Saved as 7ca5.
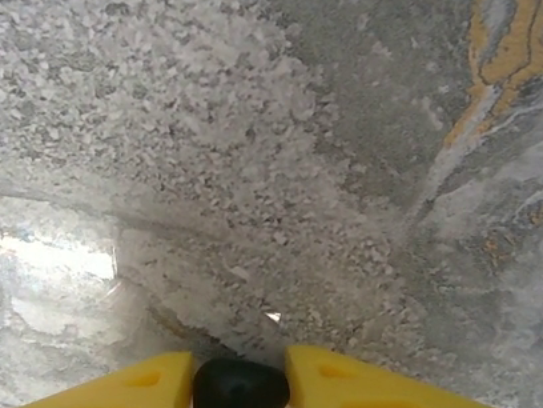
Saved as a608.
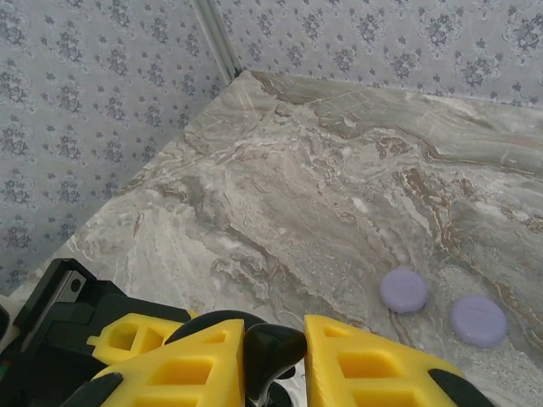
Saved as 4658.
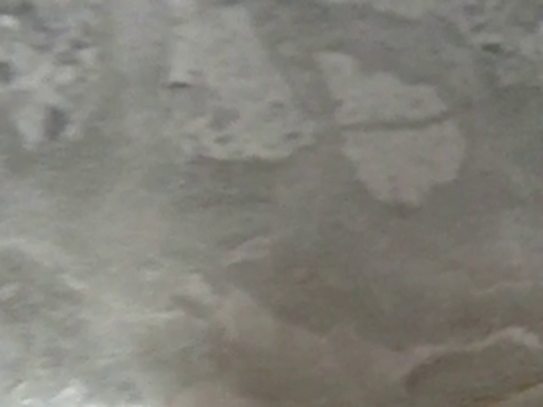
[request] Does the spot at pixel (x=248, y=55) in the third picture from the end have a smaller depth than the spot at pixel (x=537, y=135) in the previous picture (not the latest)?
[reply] yes
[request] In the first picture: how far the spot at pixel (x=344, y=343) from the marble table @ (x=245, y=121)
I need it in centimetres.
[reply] 4.3 centimeters
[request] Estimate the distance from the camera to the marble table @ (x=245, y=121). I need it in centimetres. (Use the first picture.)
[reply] 7.8 centimeters
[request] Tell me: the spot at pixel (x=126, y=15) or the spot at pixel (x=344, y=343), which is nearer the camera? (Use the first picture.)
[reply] the spot at pixel (x=126, y=15)
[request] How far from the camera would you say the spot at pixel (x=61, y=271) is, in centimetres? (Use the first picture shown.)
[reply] 8.9 centimeters
